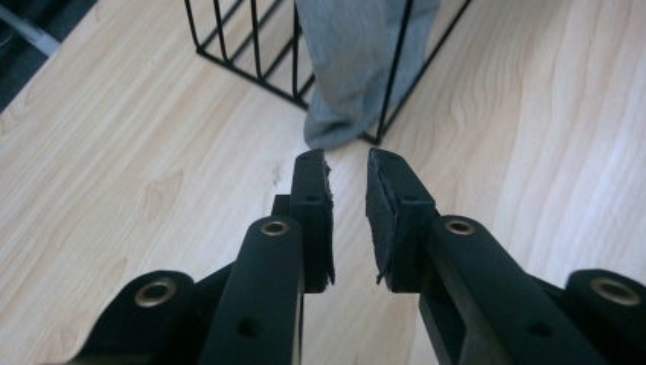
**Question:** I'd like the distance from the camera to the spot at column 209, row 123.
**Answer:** 23.4 cm.

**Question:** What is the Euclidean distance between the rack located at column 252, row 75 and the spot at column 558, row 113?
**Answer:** 19.7 cm.

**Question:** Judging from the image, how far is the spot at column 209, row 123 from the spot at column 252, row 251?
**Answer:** 18.8 cm.

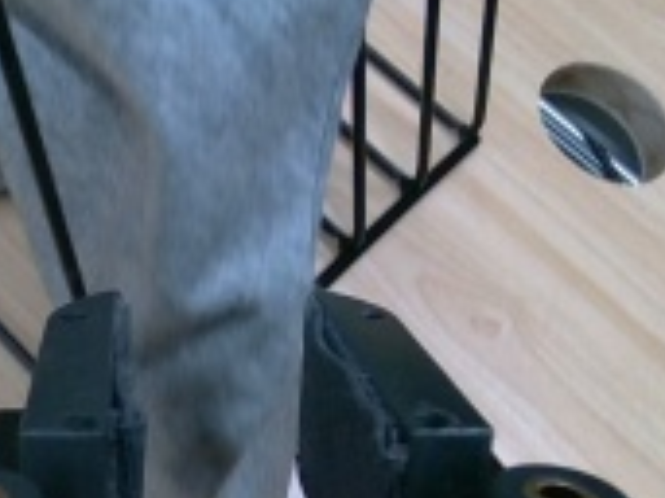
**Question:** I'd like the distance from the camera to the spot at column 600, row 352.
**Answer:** 27.6 cm.

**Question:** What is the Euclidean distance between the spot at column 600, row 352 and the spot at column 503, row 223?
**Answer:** 4.8 cm.

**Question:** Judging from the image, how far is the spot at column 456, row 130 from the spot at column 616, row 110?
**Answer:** 7.7 cm.

